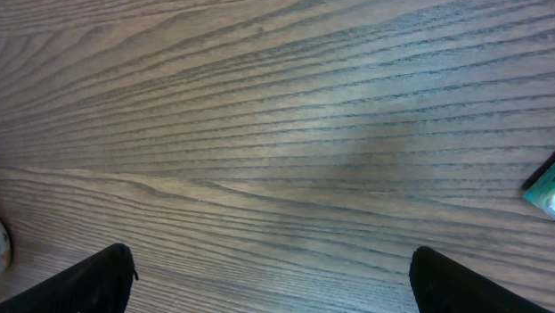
**Question:** Is pixel (344, 288) located more distant from the camera compared to pixel (183, 245)?
a) No
b) Yes
**Answer:** a

**Question:** what is distance of pixel (534, 238) to the camera
a) 49.1 cm
b) 8.0 cm
c) 14.7 cm
d) 26.8 cm
**Answer:** c

**Question:** Estimate depth: pixel (9, 111).
a) 90.3 cm
b) 49.4 cm
c) 27.0 cm
d) 14.8 cm
**Answer:** c

**Question:** Where along the depth axis is pixel (487, 144), counting from the camera?
a) 15.0 cm
b) 7.5 cm
**Answer:** a

